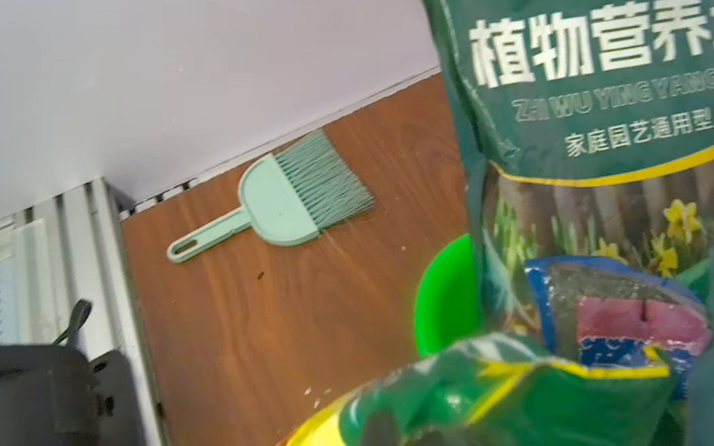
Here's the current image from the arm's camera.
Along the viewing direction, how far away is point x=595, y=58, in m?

I'd say 0.220 m.

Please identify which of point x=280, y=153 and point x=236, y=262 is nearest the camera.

It looks like point x=236, y=262 is nearer.

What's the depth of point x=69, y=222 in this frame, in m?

Around 0.490 m.

